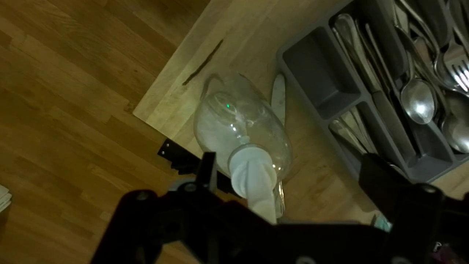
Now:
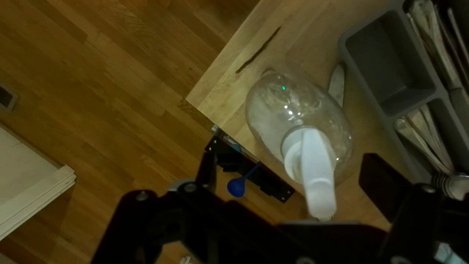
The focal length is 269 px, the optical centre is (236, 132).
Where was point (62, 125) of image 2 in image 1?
out of view
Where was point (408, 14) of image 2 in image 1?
[334, 28]
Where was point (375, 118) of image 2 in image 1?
[314, 120]
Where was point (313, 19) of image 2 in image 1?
[252, 33]
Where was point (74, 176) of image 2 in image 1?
[9, 195]
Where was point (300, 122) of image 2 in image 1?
[246, 140]
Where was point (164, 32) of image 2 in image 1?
[103, 33]
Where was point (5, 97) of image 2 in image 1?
out of view
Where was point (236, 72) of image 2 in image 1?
[183, 84]
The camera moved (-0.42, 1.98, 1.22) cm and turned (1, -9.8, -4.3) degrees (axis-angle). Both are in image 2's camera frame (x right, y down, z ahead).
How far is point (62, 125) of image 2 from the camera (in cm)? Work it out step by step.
Same point in image 1: out of view, so can't triangulate
Depth by eye ≈ 150.6 cm
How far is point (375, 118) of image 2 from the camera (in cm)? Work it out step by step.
Same point in image 1: (314, 120)
Lens distortion: small
Without the rotation = (314, 120) rotated by (-1, 9.8, 4.3) degrees = (368, 132)
Parallax in y = 132 − 118 = 14 px
Pixels from centre = 132 − 132 = 0 px
Depth = (focal length × move down − pixels from centre × move ahead) / parallax = (269 × 1.98 − 0 × 1.22) / 14 = (532.62 − 0) / 14 = 532.62 / 14 = 38.0 cm
